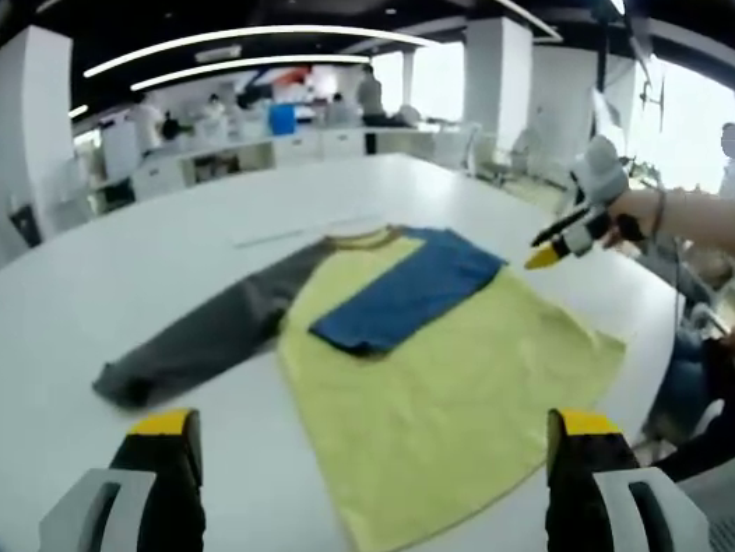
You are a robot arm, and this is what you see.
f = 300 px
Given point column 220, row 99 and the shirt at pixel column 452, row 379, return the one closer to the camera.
The shirt at pixel column 452, row 379 is the nearer one.
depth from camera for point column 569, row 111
Close to 10.6 ft.
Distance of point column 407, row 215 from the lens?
Point column 407, row 215 sits about 2.0 ft away.
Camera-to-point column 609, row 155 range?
Somewhere near 0.8 ft.
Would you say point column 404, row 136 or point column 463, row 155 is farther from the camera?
It's point column 404, row 136.
